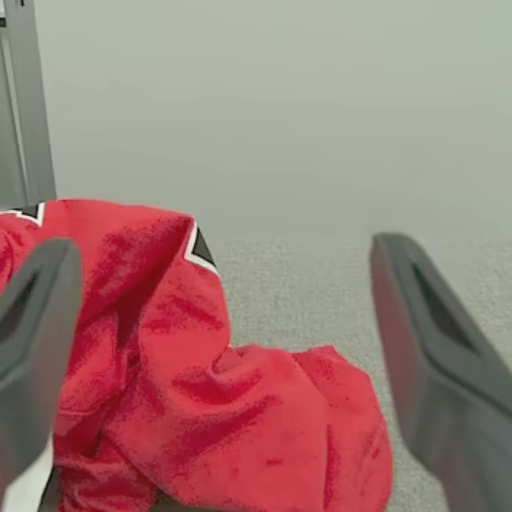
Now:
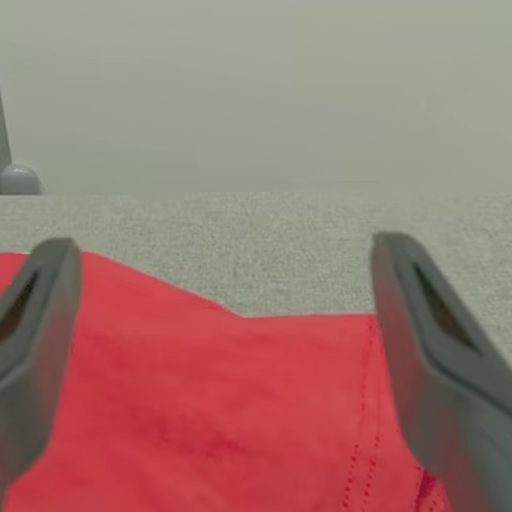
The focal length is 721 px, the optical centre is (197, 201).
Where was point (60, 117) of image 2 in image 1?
[103, 164]
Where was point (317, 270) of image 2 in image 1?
[347, 303]
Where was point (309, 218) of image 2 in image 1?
[339, 258]
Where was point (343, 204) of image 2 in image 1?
[369, 246]
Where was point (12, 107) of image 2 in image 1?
[59, 154]
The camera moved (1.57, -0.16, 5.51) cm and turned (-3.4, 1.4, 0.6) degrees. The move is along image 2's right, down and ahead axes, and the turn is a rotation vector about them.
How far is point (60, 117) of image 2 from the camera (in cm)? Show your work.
Same point in image 1: (103, 164)
Lens distortion: small
Corrected for the turn = (103, 164) rotated by (3.4, -1.4, -0.6) degrees = (84, 122)
Disparity in x = 84 - 60 = 24 px
Pixels from centre = 84 - 197 = -113 px
Depth = (focal length * move right - pixels from centre * move ahead) / disparity = (721 * 1.57 - (-113) * 5.51) / 24 = (1131.97 - (-622.63)) / 24 = 1754.6 / 24 = 73.1 cm
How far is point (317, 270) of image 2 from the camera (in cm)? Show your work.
Same point in image 1: (347, 303)
Lens distortion: small
Corrected for the turn = (347, 303) rotated by (3.4, -1.4, -0.6) degrees = (329, 258)
Disparity in x = 329 - 317 = 12 px
Pixels from centre = 329 - 197 = 132 px
Depth = (focal length * move right - pixels from centre * move ahead) / disparity = (721 * 1.57 - 132 * 5.51) / 12 = (1131.97 - 727.32) / 12 = 404.65 / 12 = 33.7 cm
